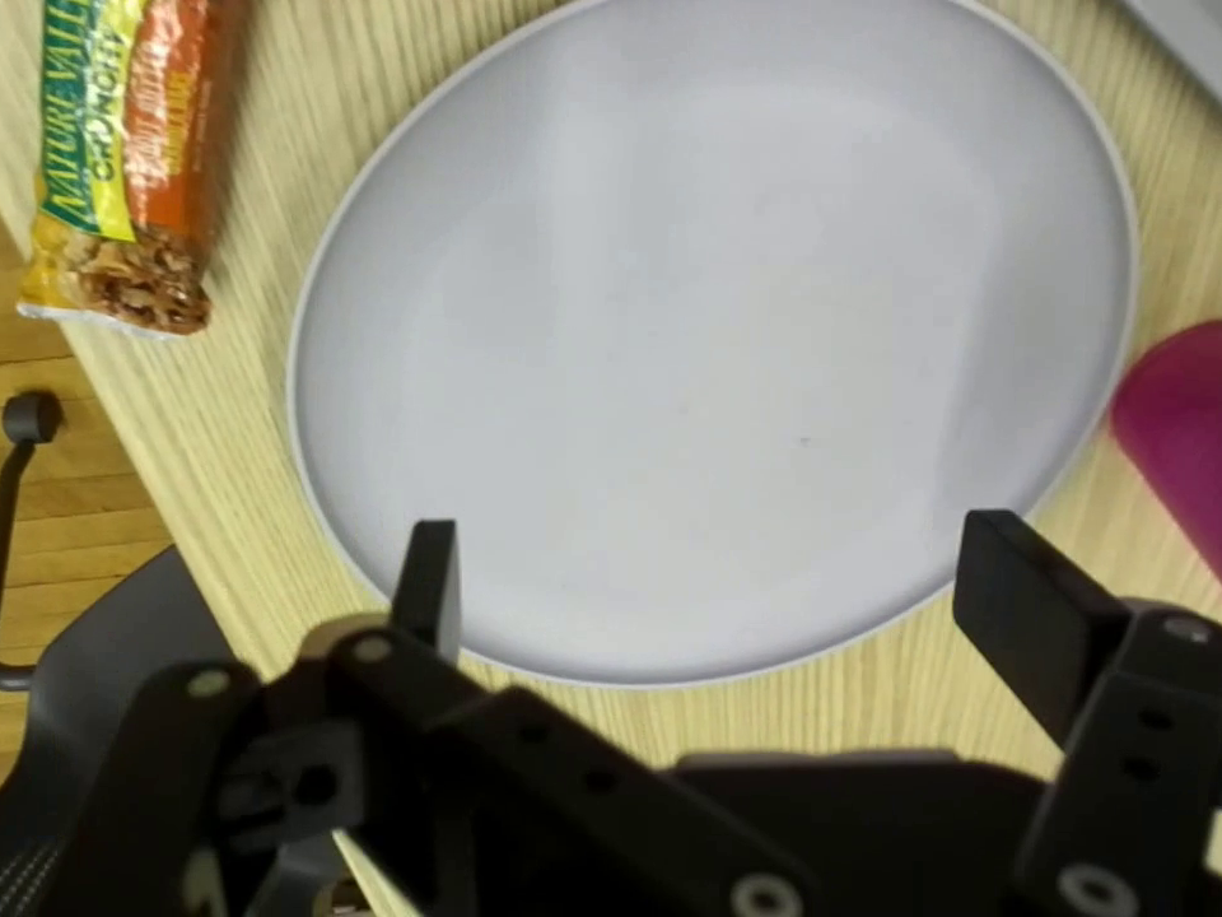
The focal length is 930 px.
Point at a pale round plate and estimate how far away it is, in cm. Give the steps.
Position in the image: (709, 329)
Edges: (293, 343), (1124, 343)
Apparent size = 1124 - 293 = 831 px
Physical size: about 25.8 cm
Distance from the camera = focal length * physical size / apparent size = 930 * 25.8 / 831 = 28.9 cm
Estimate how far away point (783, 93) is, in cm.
24.8
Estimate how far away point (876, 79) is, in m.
0.25
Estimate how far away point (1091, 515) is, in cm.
35.2
